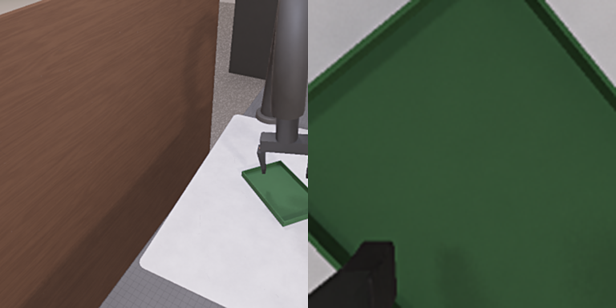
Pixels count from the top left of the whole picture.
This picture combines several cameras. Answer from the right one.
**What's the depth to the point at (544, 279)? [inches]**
7.8 in

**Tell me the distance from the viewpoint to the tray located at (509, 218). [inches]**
7.7 in

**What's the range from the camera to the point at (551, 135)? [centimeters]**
19.3 cm

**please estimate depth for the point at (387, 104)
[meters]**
0.191 m

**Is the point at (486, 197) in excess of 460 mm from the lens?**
No

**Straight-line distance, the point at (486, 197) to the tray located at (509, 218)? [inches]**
0.5 in

